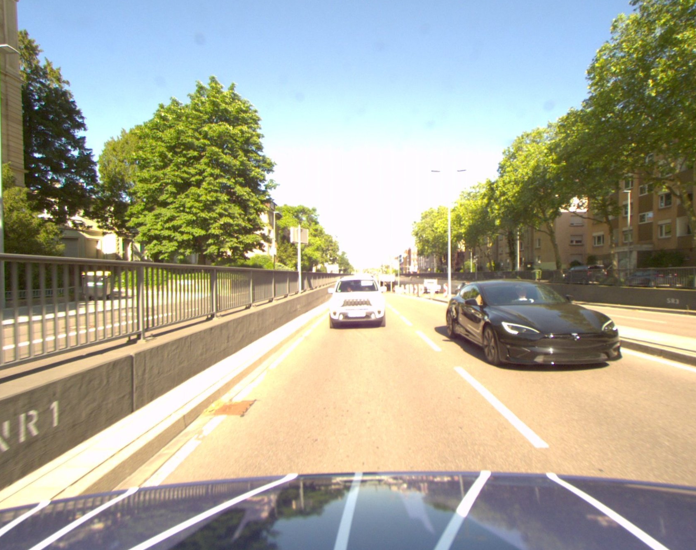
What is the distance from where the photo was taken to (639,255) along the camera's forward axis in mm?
34643

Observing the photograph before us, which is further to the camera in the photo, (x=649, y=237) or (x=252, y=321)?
(x=649, y=237)

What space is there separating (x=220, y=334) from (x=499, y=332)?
5.00m

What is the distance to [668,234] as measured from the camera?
34358mm

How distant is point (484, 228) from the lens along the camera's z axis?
182 feet

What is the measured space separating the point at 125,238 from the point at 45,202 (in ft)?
36.9

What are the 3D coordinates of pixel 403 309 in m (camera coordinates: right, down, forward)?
(3.05, 1.89, 20.26)

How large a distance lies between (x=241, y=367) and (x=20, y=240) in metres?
13.5

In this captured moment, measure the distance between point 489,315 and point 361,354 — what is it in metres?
2.87

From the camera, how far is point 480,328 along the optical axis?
22.3ft

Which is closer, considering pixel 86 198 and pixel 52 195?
pixel 52 195

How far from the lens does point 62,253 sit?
1597cm

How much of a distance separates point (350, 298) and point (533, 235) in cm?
5742

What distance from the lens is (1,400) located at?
309cm

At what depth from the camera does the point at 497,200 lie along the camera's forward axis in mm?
45702

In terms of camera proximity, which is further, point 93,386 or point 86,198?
point 86,198

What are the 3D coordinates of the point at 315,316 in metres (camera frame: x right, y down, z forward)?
(-1.38, 1.78, 16.09)

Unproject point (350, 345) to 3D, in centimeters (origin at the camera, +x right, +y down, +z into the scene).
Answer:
(7, 181, 950)

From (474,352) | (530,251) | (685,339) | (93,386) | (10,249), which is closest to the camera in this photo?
(93,386)

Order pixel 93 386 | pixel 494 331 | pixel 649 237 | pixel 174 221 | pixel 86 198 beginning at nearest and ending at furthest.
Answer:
pixel 93 386 < pixel 494 331 < pixel 86 198 < pixel 174 221 < pixel 649 237

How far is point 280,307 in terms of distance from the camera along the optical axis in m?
11.5

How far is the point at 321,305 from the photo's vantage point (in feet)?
73.5

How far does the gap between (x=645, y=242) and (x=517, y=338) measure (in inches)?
1576
